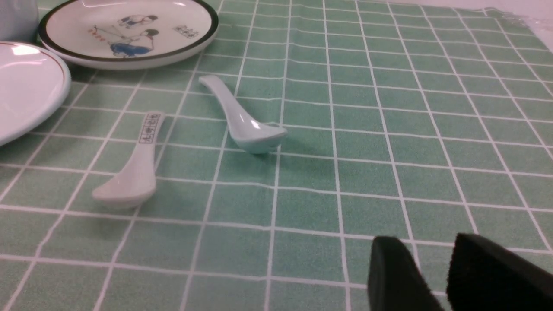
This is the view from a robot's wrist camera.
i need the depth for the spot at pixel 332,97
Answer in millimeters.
400 mm
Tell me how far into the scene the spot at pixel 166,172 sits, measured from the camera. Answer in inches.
12.0 in
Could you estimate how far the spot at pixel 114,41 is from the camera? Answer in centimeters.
44.0 cm
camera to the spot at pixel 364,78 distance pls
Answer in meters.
0.432 m
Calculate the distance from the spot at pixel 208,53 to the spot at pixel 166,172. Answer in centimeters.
19.4 cm
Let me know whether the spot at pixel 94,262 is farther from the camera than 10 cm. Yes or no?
Yes
